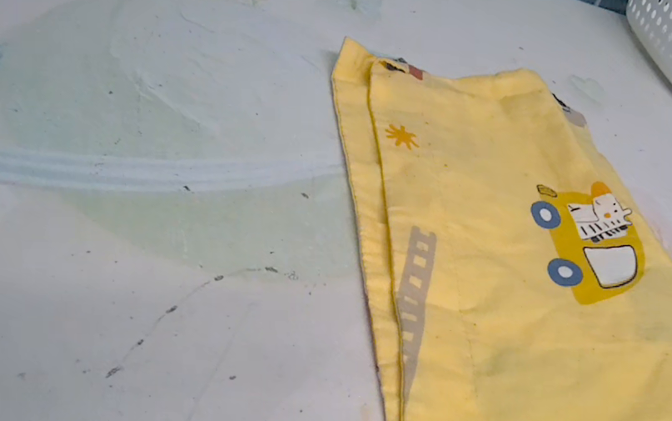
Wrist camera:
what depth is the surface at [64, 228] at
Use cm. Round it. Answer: Around 22 centimeters.
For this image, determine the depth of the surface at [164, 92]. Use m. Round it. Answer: About 0.29 meters.
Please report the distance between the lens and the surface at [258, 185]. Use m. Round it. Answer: It's about 0.27 meters away.
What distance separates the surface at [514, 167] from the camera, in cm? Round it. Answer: 32 centimeters.
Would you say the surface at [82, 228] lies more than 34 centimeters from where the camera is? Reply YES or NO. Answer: NO
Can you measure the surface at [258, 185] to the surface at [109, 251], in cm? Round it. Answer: About 7 centimeters apart.
